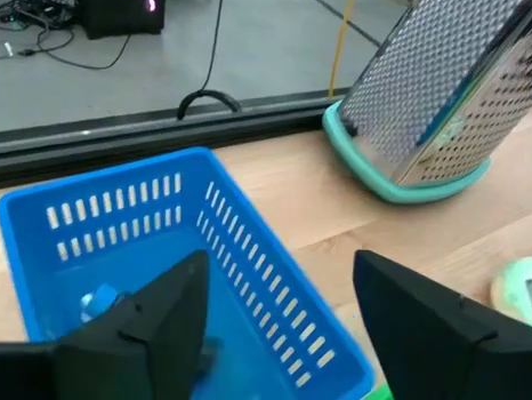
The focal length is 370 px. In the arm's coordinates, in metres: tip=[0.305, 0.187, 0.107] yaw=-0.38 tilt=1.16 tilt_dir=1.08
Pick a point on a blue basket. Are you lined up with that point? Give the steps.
Blue basket: at (152, 252)
Going straight down, the gripper lands at: (212, 392)
Gap right in the picture ≈ -0.045 m
Gap up in the picture ≈ 0.078 m
Picture right, in the arm's axes = (cos(yaw), sin(yaw)) = (cos(-0.38), sin(-0.38)) = (0.929, -0.371)
Picture up, in the arm's axes = (-sin(yaw), cos(yaw)) = (0.371, 0.929)
Move = gap right × picture right + gap up × picture up = -0.045 × (0.929, -0.371) + 0.078 × (0.371, 0.929) = (-0.013, 0.089) m
New position = tip + move = (0.305, 0.187) + (-0.013, 0.089) = (0.292, 0.276) m
Distance to move = √((-0.013)² + 0.089²) = 0.090 m
Lined up (within 0.02 m)? 0.090 ≥ 0.02, so no
